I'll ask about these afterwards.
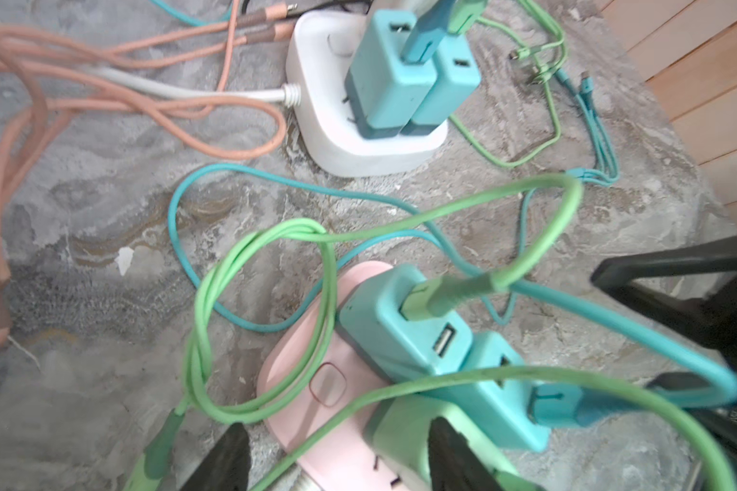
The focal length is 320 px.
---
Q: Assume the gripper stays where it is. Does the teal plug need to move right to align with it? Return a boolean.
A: False
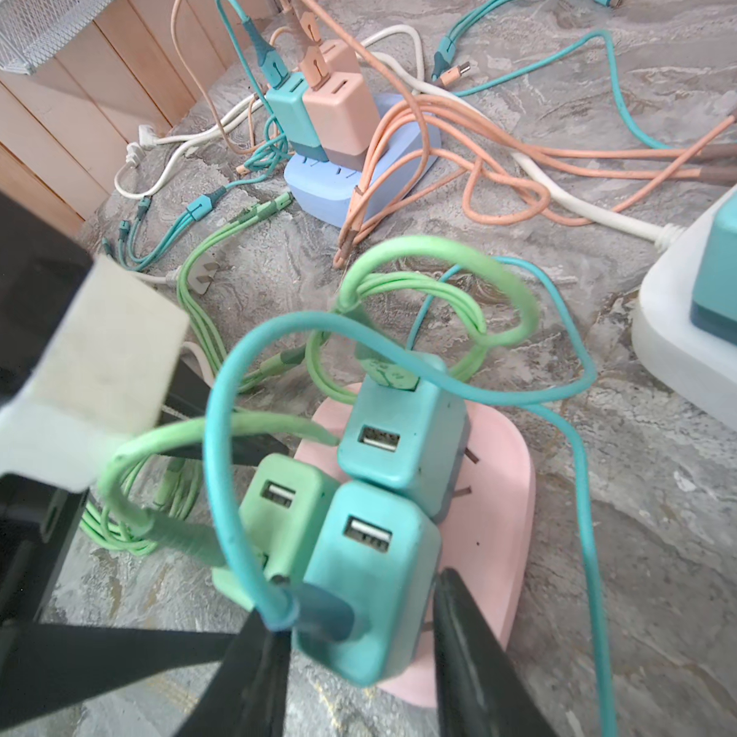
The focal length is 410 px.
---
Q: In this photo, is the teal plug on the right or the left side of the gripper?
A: Right
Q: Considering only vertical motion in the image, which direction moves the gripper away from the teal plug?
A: Down
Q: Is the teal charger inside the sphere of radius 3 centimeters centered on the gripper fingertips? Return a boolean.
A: True
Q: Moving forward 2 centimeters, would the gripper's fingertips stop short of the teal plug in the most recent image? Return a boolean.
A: True
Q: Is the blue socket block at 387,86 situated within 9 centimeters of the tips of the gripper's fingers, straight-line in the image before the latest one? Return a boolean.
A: False
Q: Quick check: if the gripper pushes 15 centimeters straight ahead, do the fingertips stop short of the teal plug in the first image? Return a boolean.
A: False
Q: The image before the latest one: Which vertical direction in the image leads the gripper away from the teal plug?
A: Down
